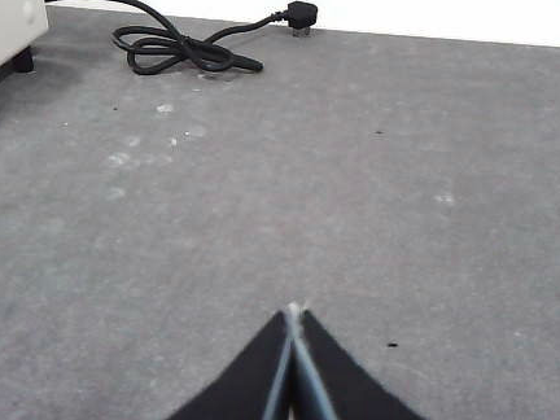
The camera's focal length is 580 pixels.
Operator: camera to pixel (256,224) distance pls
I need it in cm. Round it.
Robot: Looks like 37 cm.
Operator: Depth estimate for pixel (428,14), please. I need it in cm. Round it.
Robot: Its depth is about 71 cm.
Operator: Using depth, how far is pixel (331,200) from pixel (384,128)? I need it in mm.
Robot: roughly 130 mm
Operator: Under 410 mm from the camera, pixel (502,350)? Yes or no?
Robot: Yes
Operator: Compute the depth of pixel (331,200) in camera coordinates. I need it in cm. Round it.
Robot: It's 40 cm away.
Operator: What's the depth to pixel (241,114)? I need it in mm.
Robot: It's 507 mm away.
